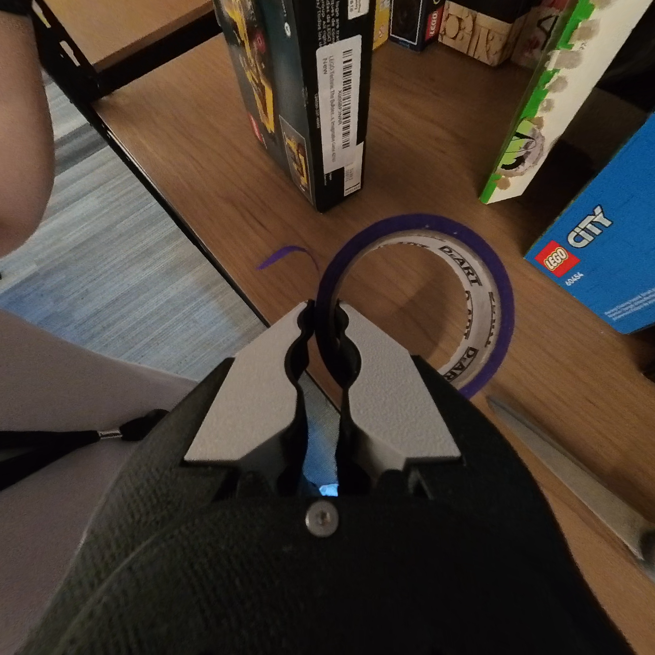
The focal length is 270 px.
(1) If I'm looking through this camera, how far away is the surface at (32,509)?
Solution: 137 mm.
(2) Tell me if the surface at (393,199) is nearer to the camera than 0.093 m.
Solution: No.
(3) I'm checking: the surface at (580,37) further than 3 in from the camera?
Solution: Yes.
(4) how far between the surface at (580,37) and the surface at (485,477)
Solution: 194 mm.
